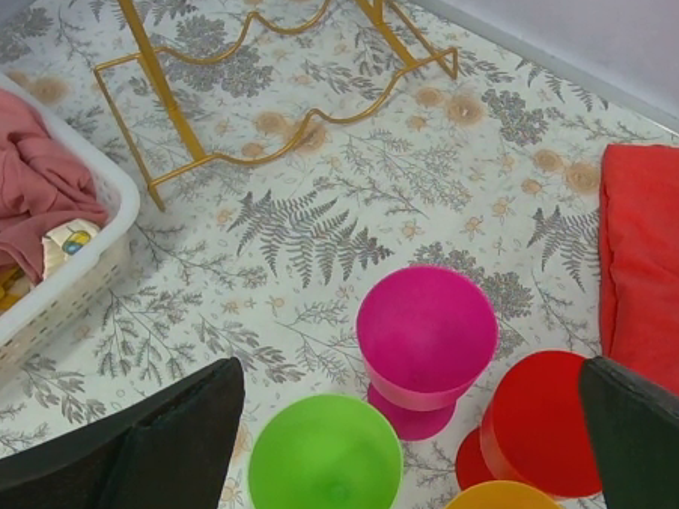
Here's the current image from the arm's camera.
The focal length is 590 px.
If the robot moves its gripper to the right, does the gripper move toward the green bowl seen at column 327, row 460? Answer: Nope
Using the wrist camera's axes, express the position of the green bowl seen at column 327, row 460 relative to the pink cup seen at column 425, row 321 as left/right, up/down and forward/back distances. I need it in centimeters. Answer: Left by 6.4 centimeters, down by 8.9 centimeters, back by 3.0 centimeters
